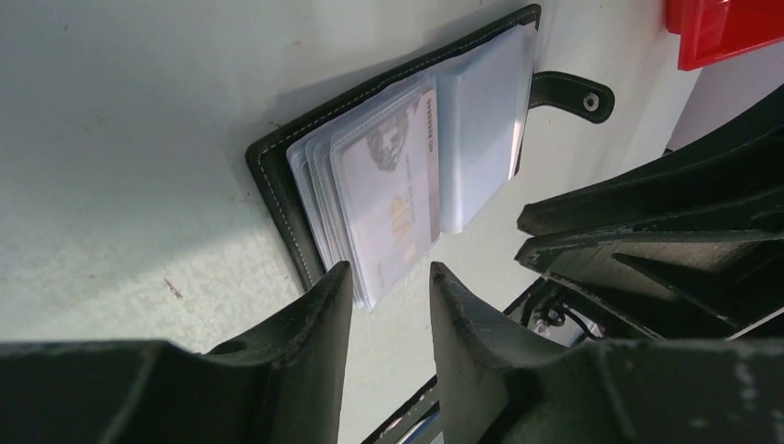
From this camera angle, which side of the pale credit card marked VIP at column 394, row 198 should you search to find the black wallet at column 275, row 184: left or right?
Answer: Left
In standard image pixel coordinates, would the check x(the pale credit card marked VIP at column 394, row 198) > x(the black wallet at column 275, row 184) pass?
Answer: Yes
